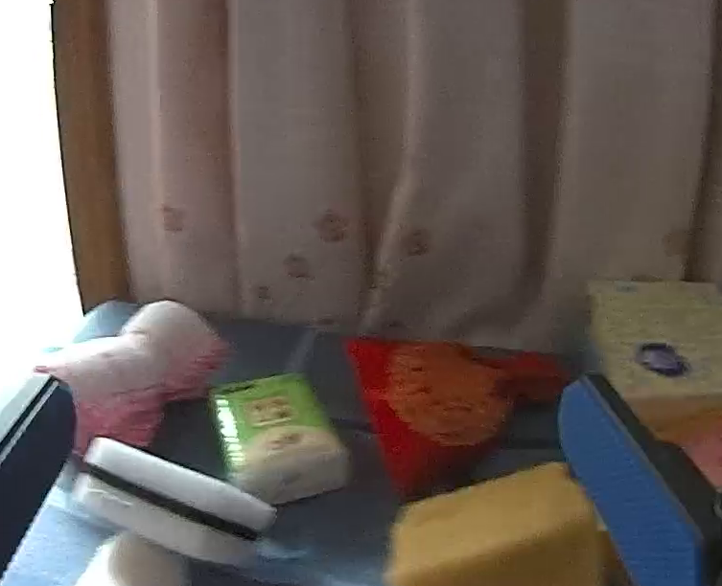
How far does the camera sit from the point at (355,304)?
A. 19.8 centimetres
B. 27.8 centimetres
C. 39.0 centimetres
C.
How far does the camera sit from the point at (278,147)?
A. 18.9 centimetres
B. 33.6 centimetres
B.
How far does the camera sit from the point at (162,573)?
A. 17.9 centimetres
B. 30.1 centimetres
A.
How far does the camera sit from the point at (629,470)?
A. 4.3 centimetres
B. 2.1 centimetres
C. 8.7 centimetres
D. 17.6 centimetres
C.
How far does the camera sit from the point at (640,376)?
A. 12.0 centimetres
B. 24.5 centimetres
B.
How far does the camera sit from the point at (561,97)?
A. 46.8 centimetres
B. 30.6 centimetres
B.
